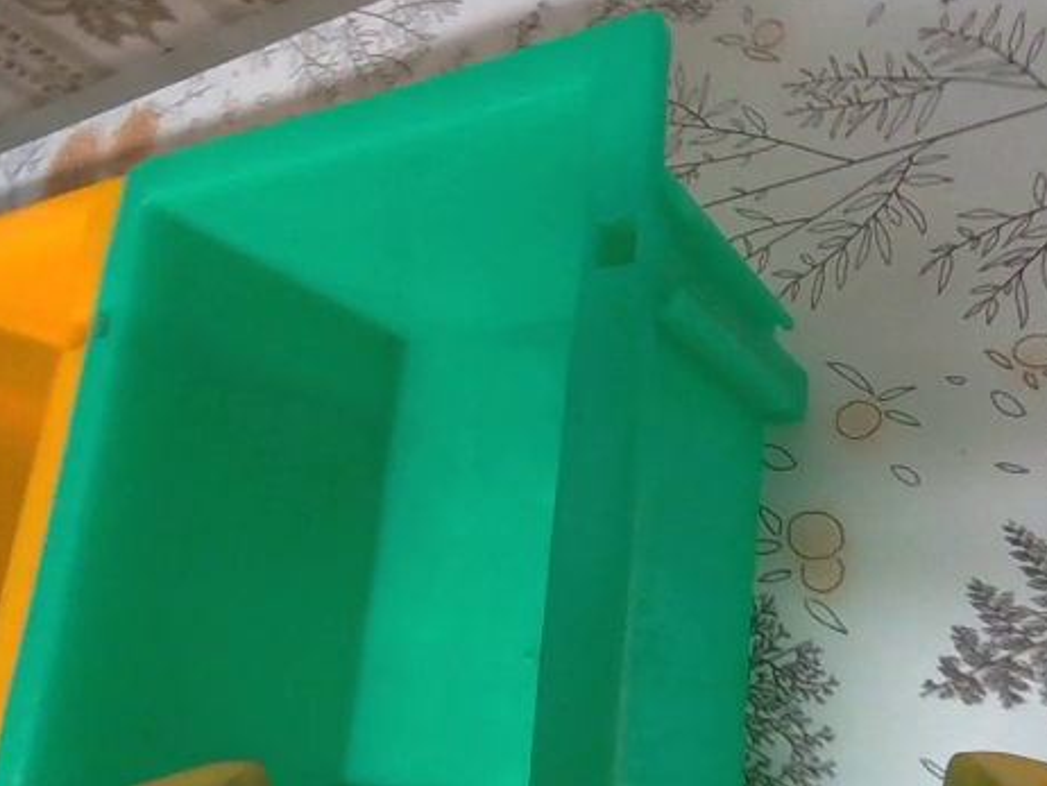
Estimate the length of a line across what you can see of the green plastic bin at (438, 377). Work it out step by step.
Physical size ≈ 12.8 cm
Opposite edges: (60, 493), (753, 525)
Size in pixels = √((753 - 60)² + (525 - 493)²) = 694 px
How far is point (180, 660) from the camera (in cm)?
17.3
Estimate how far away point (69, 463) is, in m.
0.163
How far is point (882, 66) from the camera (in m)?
0.188
